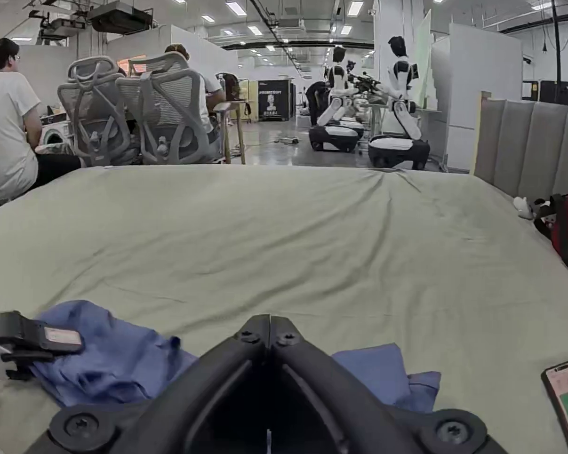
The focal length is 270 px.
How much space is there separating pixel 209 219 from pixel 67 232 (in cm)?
38.2

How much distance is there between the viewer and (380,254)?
48.4cm

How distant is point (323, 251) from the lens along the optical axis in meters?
0.498

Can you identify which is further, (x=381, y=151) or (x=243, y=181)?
(x=381, y=151)

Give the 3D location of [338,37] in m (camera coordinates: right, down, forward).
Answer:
(1.620, -5.380, 6.307)

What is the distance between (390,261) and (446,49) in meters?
3.265

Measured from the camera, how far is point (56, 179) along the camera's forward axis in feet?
3.220

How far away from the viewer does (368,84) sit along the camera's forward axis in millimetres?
2515

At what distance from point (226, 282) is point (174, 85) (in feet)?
3.902

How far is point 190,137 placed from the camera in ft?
4.756

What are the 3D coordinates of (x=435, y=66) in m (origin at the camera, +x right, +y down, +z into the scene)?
(2.034, -2.063, 2.742)

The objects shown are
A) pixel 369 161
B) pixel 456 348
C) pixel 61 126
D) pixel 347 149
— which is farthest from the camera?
pixel 347 149

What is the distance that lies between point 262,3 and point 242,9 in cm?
81.5

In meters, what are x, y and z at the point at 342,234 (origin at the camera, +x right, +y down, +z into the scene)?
(0.124, 0.017, 0.556)

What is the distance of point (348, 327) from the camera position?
1.089 ft

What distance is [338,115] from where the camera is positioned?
12.389 ft

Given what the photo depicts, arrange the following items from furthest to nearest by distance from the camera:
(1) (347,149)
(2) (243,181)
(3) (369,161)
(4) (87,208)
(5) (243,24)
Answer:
(5) (243,24) → (1) (347,149) → (3) (369,161) → (2) (243,181) → (4) (87,208)

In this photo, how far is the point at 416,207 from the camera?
2.238 feet

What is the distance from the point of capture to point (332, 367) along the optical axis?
0.076 m

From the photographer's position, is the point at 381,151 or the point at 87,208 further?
the point at 381,151

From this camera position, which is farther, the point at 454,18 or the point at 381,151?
the point at 454,18

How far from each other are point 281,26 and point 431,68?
5.496 meters

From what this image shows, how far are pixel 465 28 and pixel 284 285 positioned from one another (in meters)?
3.360
